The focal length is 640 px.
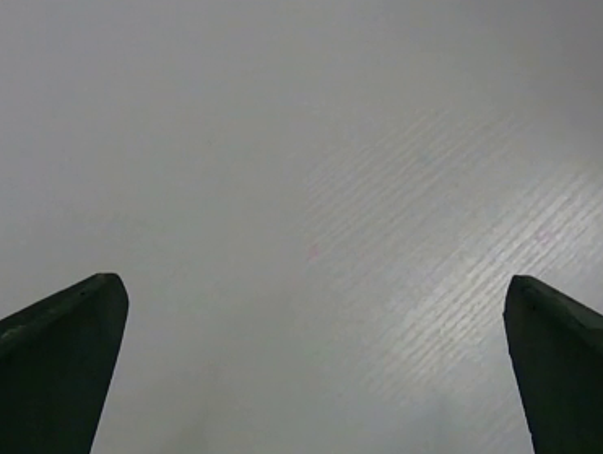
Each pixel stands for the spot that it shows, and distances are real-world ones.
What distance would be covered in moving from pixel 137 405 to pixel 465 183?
18.6cm

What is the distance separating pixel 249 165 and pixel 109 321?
0.190m

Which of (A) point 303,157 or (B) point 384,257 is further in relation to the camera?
(A) point 303,157

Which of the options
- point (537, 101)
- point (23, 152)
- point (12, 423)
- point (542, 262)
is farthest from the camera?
point (23, 152)

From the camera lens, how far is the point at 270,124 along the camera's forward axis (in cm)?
33.5

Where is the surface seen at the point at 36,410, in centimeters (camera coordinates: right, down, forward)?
(-4.6, 3.1, 11.3)

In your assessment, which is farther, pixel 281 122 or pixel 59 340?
pixel 281 122

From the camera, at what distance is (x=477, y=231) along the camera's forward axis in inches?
11.86

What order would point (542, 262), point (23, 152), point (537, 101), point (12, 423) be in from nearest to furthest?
point (12, 423), point (542, 262), point (537, 101), point (23, 152)

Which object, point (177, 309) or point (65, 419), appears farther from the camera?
point (177, 309)

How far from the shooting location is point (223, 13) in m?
0.362

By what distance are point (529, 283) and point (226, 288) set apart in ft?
0.637

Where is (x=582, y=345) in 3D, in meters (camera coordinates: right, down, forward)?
(0.045, 0.019, 0.101)

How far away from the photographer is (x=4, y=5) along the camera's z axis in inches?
15.08

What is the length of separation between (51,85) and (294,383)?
0.700 feet

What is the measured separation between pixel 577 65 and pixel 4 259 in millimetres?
309

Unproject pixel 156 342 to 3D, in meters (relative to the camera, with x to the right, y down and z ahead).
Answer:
(-0.068, 0.053, 0.305)

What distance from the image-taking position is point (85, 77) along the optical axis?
0.359 metres

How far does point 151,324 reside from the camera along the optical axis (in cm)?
30.8

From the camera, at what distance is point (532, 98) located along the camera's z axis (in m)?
0.320

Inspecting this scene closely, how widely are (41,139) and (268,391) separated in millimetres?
184

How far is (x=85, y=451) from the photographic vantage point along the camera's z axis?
0.134 m

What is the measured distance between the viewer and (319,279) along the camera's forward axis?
0.998ft
